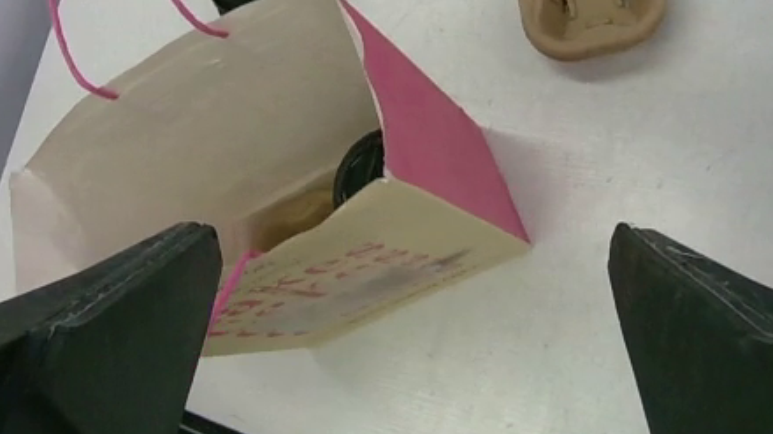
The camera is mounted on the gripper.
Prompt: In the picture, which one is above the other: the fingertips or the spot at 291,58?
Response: the spot at 291,58

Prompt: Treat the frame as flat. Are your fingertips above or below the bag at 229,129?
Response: below

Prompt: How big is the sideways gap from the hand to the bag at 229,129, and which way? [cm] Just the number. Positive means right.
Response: -11.6

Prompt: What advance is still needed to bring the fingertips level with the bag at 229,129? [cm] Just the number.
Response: 20.0

